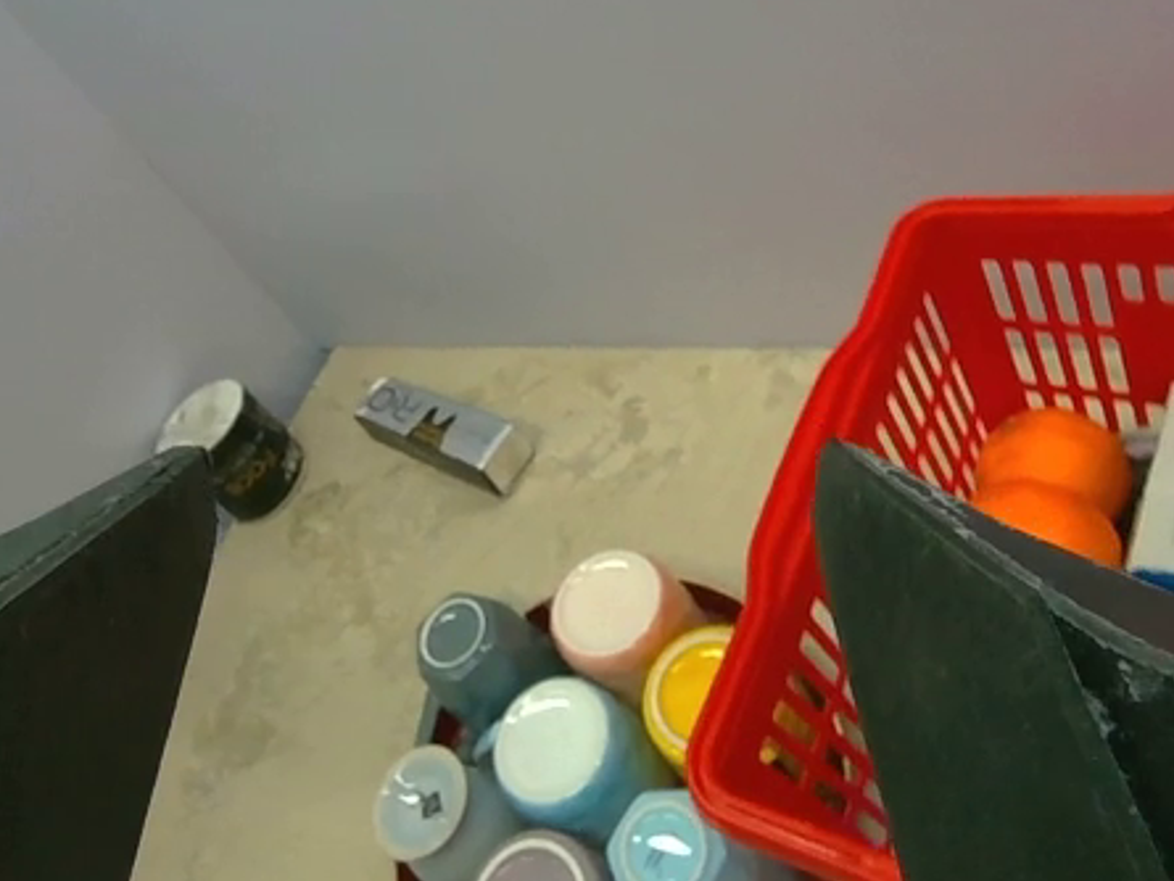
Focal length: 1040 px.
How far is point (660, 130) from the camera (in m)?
0.69
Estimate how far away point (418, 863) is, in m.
0.59
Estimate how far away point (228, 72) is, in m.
0.83
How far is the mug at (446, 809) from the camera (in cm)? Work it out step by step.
True size: about 6.3 cm
Edges: (407, 863), (476, 770)
Size in pixels = sqrt((476 - 407)^2 + (863 - 770)^2) = 116 px
Distance = focal length * true size / size in pixels = 1040 * 6.3 / 116 = 56.5 cm
